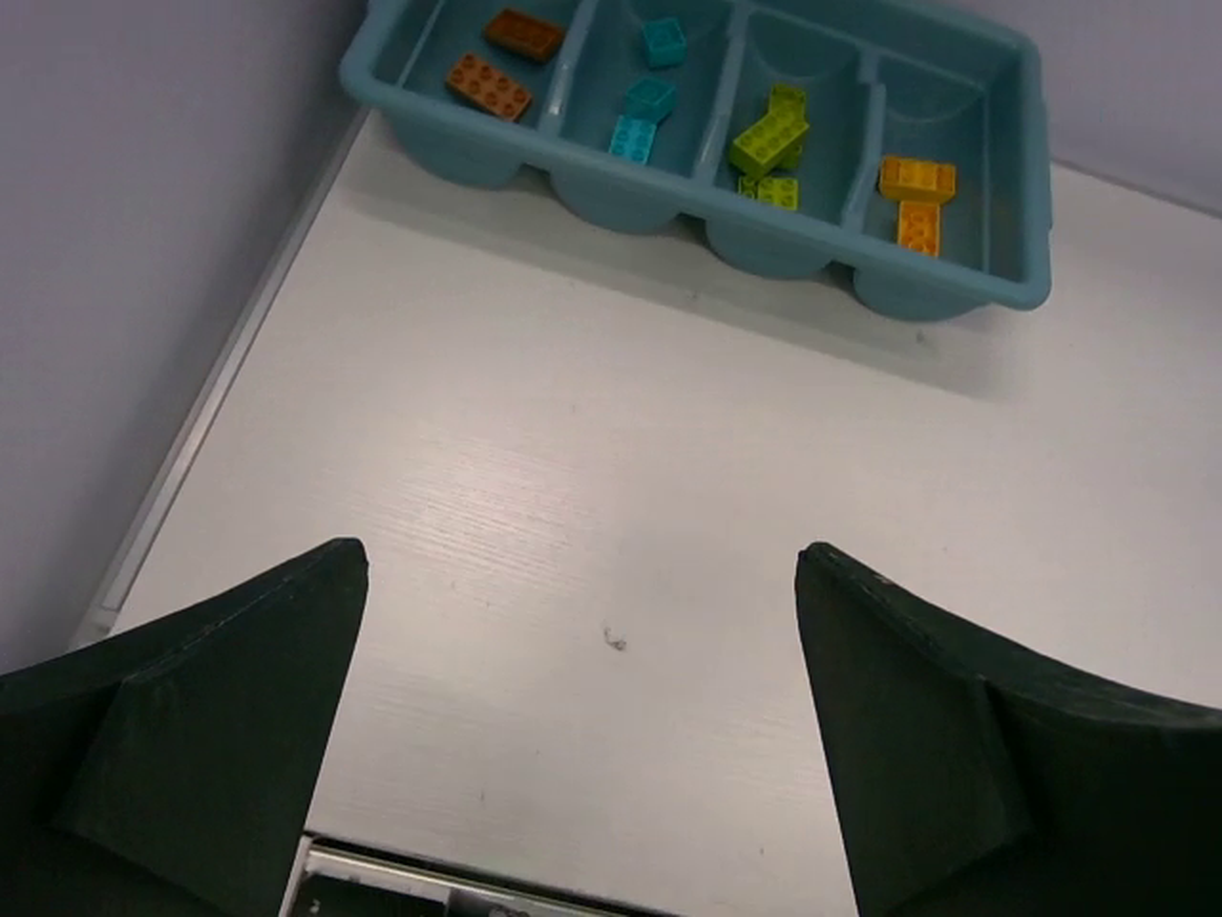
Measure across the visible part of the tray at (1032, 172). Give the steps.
Real size: about 48.2 cm
Edges: (417, 160), (1049, 160)
Size in pixels = 1049 - 417 = 632 px
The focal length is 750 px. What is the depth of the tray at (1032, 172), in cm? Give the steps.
Distance = focal length * real size / size in pixels = 750 * 48.2 / 632 = 57.2 cm
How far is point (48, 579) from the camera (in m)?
0.42
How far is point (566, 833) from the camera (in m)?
0.42
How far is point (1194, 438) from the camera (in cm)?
60.8
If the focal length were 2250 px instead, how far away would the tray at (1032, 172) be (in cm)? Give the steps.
Distance = focal length * real size / size in pixels = 2250 * 48.2 / 632 = 171.6 cm
